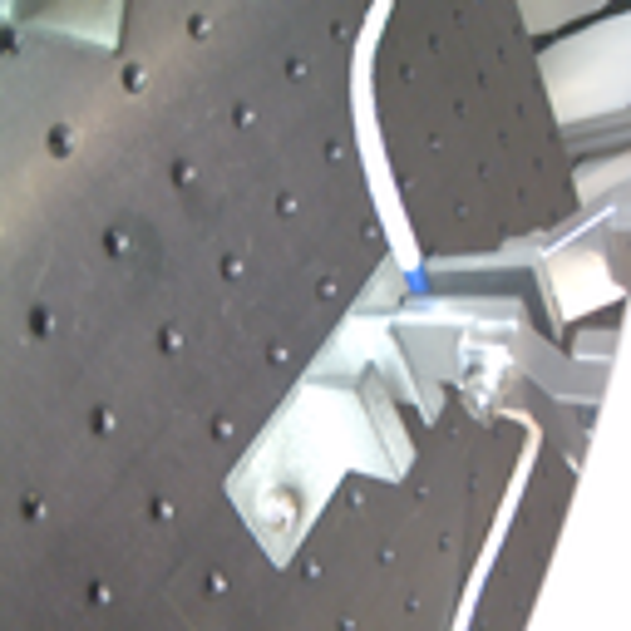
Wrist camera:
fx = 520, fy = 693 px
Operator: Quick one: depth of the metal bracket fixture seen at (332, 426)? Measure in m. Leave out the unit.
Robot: 0.157
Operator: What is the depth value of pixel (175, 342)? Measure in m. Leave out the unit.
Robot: 0.135
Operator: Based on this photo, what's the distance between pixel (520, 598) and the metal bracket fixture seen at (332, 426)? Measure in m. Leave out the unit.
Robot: 0.156
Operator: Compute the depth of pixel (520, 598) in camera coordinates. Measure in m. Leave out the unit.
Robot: 0.240
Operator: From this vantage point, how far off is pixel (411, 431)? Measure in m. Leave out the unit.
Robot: 0.189
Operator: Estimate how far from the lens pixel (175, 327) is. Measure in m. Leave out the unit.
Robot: 0.135
